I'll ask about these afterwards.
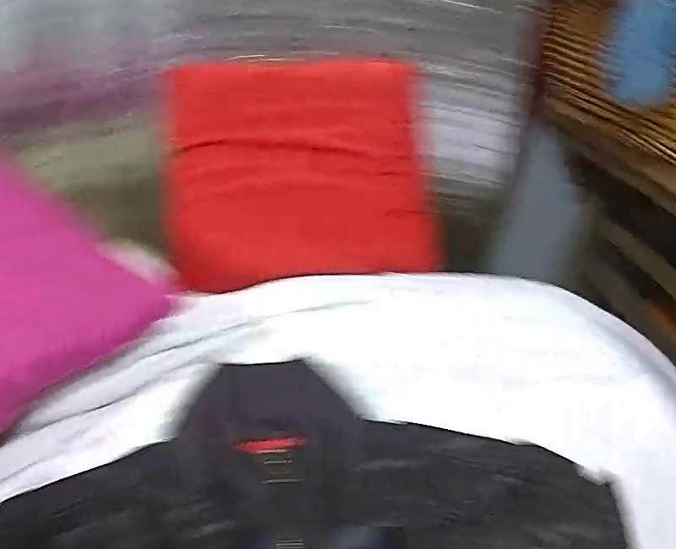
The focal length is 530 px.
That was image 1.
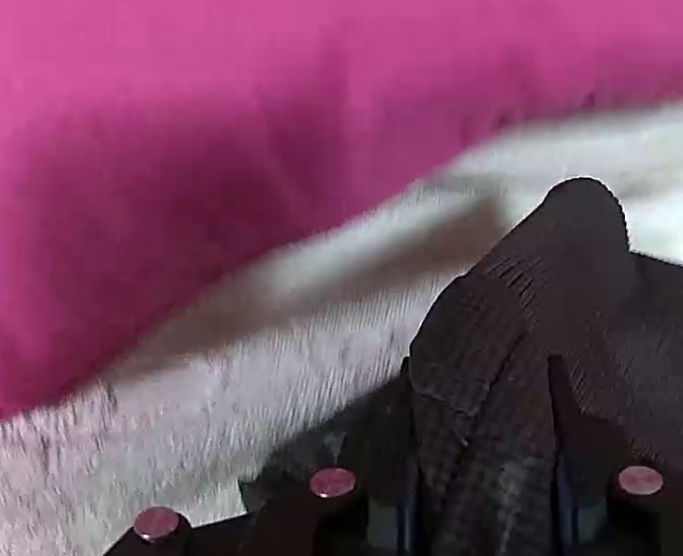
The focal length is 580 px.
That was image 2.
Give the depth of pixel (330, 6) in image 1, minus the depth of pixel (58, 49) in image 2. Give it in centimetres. 63.2 centimeters
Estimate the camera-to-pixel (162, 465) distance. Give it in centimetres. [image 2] 17.1 centimeters
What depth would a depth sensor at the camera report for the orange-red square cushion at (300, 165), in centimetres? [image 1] 74.3 centimeters
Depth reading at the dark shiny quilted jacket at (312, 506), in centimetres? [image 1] 34.5 centimeters
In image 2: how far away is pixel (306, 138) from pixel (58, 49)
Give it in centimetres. 7.9 centimeters
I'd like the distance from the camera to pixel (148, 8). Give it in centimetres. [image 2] 14.0 centimeters
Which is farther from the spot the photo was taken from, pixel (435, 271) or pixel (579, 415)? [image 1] Pixel (435, 271)
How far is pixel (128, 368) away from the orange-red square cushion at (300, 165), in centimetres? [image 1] 39.3 centimeters
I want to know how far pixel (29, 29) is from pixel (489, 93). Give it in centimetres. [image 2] 14.2 centimeters
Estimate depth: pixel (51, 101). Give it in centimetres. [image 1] 75.0 centimeters
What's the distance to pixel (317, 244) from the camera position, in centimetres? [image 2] 22.5 centimeters
